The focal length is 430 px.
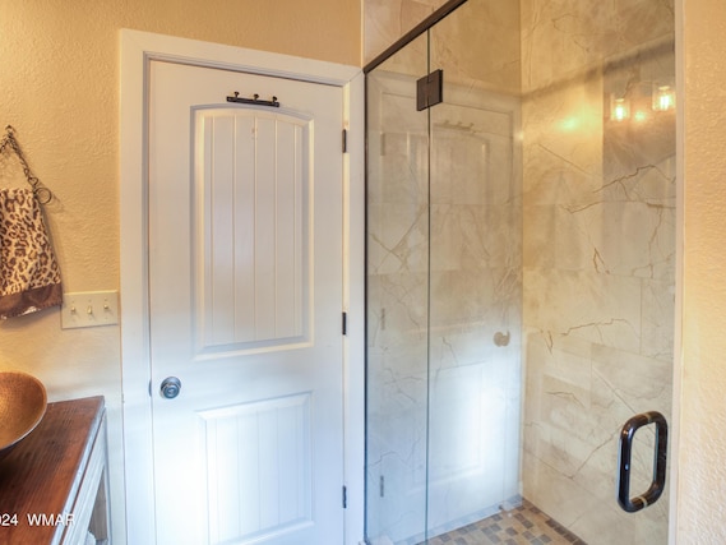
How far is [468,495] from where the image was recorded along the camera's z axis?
6.62ft

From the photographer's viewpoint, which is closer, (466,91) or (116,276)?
(116,276)

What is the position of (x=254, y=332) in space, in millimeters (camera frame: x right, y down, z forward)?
(-417, 232, 1689)

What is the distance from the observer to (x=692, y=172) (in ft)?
2.01

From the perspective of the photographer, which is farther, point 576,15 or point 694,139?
point 576,15

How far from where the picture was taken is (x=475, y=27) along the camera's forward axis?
1.82 m

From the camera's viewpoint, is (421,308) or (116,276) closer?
(116,276)

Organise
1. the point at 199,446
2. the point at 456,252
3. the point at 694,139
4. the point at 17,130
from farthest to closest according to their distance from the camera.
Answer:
the point at 456,252
the point at 199,446
the point at 17,130
the point at 694,139

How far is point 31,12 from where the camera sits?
1382 millimetres

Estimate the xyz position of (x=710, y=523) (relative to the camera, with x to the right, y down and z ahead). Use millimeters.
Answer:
(491, 355, 592)

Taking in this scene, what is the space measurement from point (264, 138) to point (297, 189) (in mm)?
223

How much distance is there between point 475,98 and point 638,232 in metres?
0.88

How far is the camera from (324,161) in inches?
69.5

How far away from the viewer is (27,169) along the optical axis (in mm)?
1391

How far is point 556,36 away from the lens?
1.93 meters

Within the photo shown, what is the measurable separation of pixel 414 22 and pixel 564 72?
27.9 inches

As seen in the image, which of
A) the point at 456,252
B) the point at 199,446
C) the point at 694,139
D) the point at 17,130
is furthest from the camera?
the point at 456,252

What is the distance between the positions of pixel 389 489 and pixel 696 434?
150 centimetres

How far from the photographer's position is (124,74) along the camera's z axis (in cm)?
146

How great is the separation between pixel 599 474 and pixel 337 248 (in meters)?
1.48

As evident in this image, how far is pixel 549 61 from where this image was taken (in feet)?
6.45

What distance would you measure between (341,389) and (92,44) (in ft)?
5.01

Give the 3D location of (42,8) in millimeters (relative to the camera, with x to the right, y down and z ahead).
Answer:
(-997, -824, 1393)
